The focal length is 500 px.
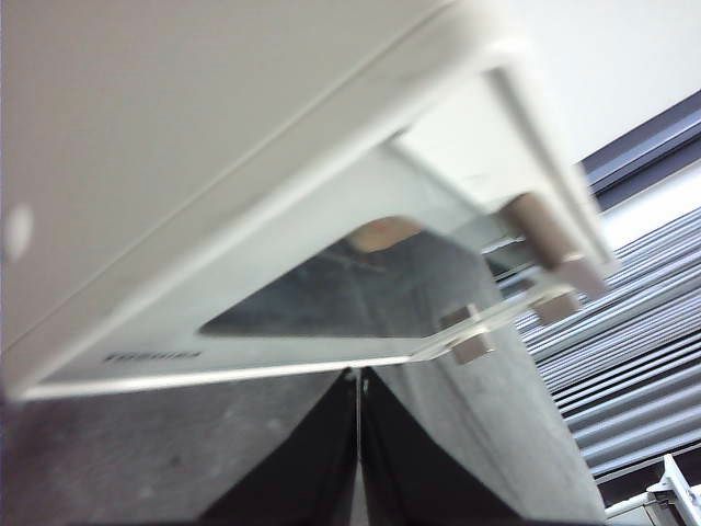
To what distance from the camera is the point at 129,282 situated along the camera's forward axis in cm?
13.0

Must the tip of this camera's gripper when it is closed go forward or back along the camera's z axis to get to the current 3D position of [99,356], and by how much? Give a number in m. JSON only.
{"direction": "forward", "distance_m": 0.032}

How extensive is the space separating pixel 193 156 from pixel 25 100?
0.310ft

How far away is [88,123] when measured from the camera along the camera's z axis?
149mm

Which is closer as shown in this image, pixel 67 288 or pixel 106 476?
pixel 67 288

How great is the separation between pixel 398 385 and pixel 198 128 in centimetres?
36.3

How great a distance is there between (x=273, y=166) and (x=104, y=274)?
2.40 inches

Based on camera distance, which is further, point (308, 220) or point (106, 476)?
point (106, 476)

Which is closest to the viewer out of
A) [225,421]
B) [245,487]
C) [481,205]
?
[245,487]

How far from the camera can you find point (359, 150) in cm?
11.0

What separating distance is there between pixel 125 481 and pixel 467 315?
23.9 cm

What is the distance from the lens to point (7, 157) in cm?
17.4

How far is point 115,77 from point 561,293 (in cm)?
33.1

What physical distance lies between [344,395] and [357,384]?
1.6 centimetres

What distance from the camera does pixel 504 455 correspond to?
572 millimetres

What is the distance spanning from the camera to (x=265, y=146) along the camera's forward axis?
112 mm

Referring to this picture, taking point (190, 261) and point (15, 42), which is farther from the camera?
point (15, 42)

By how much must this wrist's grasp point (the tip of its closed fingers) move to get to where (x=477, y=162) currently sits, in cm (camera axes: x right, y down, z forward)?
(3.2, -5.4, 0.0)

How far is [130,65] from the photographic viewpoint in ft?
0.47

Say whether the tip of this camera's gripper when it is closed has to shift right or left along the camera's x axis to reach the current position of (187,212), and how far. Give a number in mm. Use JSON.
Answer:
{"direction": "left", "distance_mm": 42}

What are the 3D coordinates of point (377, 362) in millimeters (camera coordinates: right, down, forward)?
(14, 76, 381)

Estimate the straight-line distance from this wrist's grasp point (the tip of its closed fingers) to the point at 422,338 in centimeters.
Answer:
24.5

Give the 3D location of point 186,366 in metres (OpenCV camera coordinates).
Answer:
(-0.072, 0.043, 0.209)

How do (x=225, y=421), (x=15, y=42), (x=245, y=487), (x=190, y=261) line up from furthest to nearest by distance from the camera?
(x=225, y=421) → (x=15, y=42) → (x=190, y=261) → (x=245, y=487)

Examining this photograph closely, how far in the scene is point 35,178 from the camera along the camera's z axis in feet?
0.53

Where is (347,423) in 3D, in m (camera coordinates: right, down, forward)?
(-0.002, 0.029, 0.091)

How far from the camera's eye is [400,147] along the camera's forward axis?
0.11 meters
